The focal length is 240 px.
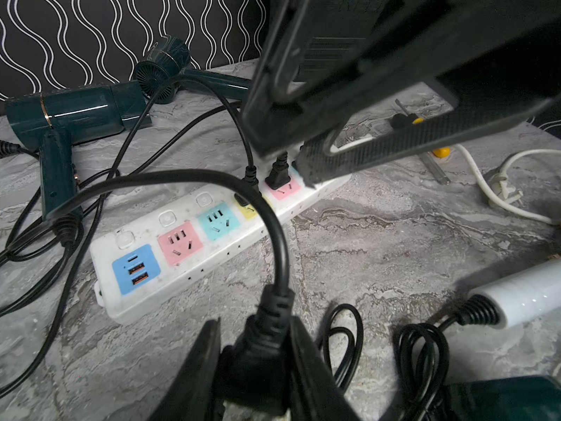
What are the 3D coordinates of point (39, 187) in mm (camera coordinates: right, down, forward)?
(-298, -26, 257)

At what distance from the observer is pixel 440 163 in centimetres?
36.8

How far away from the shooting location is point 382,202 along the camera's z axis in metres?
0.32

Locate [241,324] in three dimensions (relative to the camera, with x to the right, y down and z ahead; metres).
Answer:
(-0.037, 0.096, 0.215)

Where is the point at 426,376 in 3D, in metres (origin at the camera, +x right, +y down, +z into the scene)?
(0.107, 0.115, 0.195)

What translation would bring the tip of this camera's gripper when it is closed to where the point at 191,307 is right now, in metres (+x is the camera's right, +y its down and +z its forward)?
(-0.073, 0.038, 0.118)

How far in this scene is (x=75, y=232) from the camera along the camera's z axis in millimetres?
215

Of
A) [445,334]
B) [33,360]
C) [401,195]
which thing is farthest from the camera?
[401,195]

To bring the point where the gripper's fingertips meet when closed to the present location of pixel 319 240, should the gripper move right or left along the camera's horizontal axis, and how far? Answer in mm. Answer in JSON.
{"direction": "right", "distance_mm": 53}

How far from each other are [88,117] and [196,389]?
0.36m

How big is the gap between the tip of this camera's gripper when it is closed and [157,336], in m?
0.15

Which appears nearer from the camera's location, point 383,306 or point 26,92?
point 383,306

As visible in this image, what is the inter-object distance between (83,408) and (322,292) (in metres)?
0.21

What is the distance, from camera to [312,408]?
0.06 meters

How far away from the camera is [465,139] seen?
3.12 inches

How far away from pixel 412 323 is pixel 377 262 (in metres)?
0.06

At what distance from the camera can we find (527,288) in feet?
0.78

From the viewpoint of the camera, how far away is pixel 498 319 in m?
0.23

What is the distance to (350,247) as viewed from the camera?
27.3 cm

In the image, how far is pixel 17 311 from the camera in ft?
0.62

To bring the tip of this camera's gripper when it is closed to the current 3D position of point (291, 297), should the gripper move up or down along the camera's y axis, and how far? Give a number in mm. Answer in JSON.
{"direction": "up", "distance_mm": 17}

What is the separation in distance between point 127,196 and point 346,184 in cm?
28.1

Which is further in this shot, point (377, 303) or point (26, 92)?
point (26, 92)

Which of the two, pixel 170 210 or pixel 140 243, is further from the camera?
pixel 170 210

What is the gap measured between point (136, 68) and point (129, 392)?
391mm

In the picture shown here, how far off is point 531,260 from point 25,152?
2.098 ft

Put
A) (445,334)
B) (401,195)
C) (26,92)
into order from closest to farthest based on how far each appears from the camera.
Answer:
1. (445,334)
2. (401,195)
3. (26,92)
